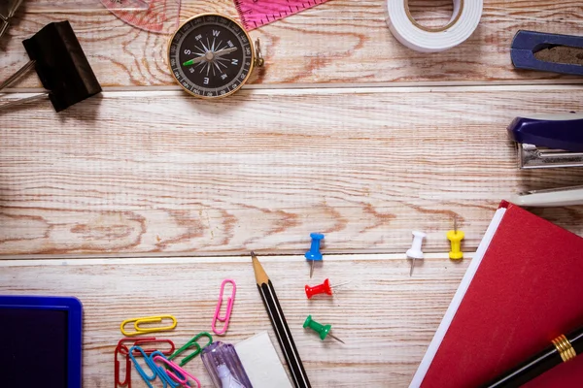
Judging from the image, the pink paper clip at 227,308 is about 30 mm long.
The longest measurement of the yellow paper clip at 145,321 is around 29 mm.
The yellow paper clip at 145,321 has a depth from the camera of 440 mm.
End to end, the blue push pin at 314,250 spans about 23 mm.
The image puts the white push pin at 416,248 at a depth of 439 mm.
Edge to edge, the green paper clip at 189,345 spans 9 mm.
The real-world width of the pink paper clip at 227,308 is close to 8 mm.
